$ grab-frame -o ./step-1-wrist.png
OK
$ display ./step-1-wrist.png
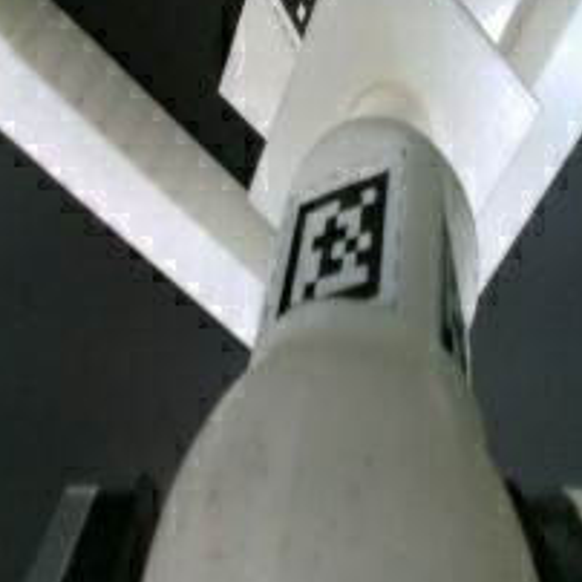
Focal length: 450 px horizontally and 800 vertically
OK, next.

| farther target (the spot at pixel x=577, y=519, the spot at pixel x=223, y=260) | spot at pixel x=223, y=260 |
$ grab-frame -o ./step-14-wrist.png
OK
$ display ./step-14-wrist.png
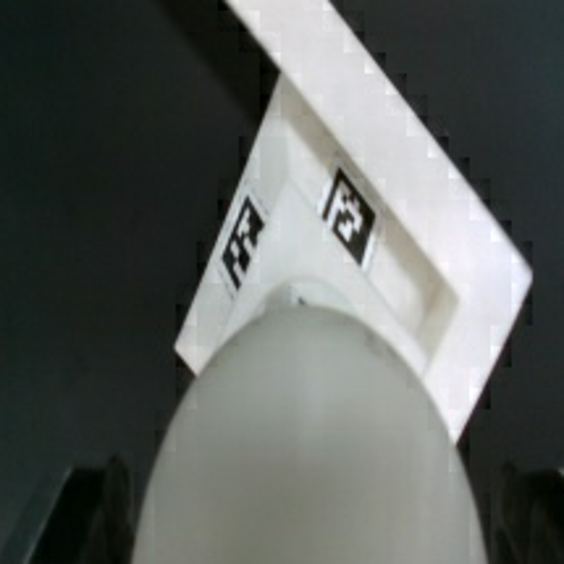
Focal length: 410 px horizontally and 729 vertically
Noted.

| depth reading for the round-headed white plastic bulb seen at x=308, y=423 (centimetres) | 7.3 |
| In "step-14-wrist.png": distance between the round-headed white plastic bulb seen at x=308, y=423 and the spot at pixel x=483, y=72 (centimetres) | 14.9 |
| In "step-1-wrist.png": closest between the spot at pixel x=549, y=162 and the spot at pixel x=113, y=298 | spot at pixel x=549, y=162 |
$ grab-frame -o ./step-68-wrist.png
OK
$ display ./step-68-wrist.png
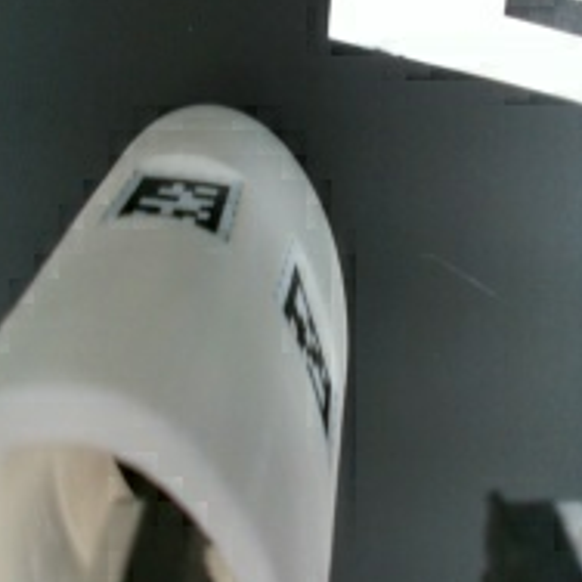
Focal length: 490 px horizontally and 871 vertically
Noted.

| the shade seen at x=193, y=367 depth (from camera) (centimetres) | 7.3 |
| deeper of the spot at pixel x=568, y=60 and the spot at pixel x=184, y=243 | spot at pixel x=568, y=60 |
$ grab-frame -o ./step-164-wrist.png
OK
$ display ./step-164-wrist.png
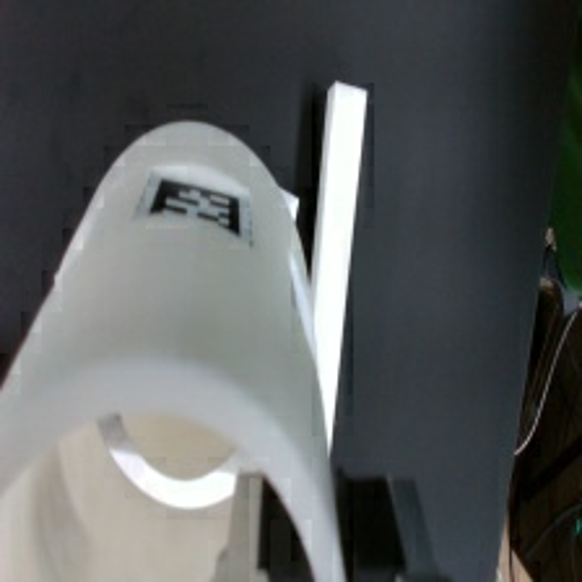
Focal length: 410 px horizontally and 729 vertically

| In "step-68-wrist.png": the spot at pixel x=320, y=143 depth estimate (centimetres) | 15.4 |
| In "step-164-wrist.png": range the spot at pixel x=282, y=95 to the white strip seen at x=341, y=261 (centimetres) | 7.8 |
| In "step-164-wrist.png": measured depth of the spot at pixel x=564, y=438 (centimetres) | 114.3 |
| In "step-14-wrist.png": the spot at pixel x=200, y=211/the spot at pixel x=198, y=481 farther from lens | spot at pixel x=200, y=211 |
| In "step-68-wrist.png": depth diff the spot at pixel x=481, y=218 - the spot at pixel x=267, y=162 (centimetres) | 2.2 |
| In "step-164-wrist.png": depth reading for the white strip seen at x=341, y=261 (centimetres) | 26.4 |
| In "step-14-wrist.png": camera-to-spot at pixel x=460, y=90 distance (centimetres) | 18.0 |
